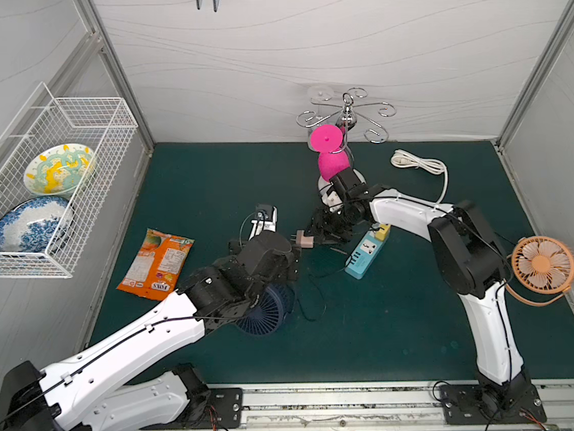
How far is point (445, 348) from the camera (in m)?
0.83
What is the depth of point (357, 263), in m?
0.93
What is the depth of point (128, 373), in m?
0.45
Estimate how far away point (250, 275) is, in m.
0.56
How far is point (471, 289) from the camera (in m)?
0.57
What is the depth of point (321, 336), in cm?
84.4
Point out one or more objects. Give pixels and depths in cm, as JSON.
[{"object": "orange snack packet", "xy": [159, 261], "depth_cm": 93.5}, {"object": "yellow patterned bowl", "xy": [58, 170], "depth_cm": 71.6}, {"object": "blue patterned bowl", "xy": [34, 224], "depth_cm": 64.2}, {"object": "aluminium base rail", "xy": [268, 406], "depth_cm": 76.4}]
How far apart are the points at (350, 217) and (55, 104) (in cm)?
67.3
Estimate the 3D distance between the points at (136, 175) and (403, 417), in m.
1.00
